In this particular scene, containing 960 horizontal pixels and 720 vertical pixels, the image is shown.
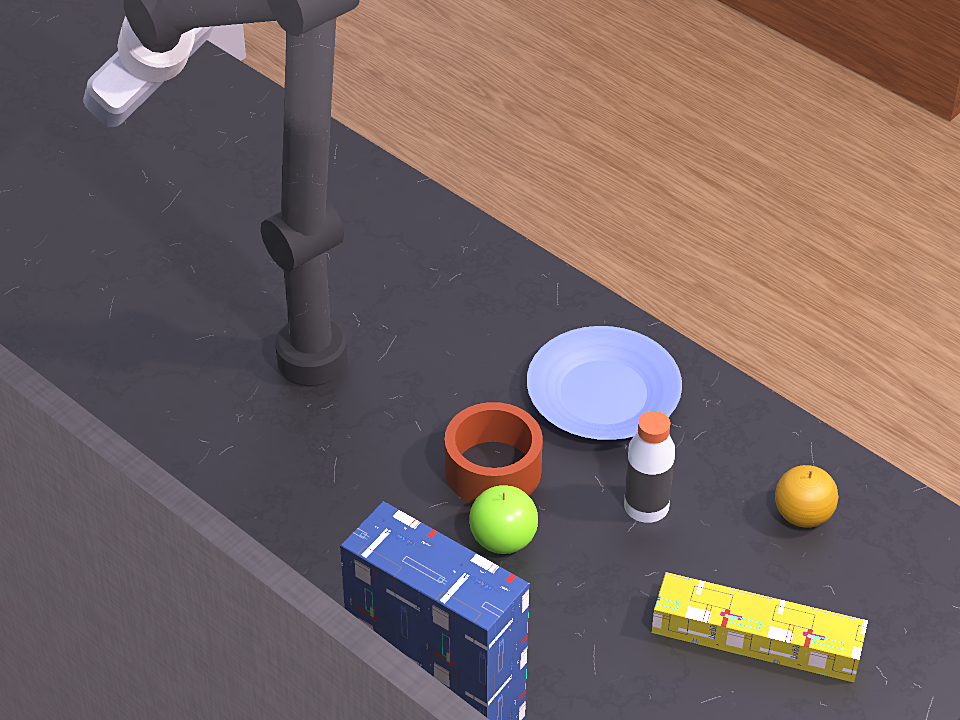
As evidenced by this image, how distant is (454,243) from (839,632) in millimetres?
661

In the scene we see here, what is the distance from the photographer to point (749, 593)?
6.405 feet

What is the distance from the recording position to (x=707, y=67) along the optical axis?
354.8cm

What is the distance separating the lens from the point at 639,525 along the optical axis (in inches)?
80.92

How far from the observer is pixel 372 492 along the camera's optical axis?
2083 millimetres

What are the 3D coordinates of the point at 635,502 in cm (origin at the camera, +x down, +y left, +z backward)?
(13.8, -15.1, -204.2)

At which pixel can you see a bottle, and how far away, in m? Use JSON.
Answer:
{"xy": [650, 469], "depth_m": 2.000}

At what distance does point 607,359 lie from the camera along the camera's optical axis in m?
2.203

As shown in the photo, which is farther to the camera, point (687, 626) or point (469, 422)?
point (469, 422)

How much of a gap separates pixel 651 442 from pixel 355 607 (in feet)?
1.134

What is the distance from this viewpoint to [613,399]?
2165 mm

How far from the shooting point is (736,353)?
308.9 cm

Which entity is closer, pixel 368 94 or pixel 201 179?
pixel 201 179

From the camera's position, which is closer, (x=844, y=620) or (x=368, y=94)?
(x=844, y=620)

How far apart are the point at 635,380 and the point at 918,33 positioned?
4.702ft

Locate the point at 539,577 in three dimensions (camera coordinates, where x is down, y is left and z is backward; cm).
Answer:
(20.8, -5.7, -201.1)

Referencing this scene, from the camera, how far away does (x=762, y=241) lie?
128.12 inches

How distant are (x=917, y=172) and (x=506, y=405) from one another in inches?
58.10
